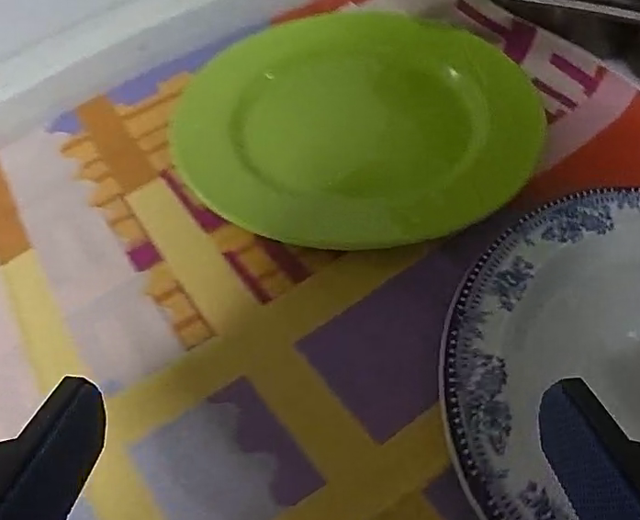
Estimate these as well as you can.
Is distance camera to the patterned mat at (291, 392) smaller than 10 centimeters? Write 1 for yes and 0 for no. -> 0
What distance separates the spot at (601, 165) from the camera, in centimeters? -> 28.7
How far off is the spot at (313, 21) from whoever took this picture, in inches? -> 14.5
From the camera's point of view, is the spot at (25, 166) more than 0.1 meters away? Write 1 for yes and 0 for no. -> 1
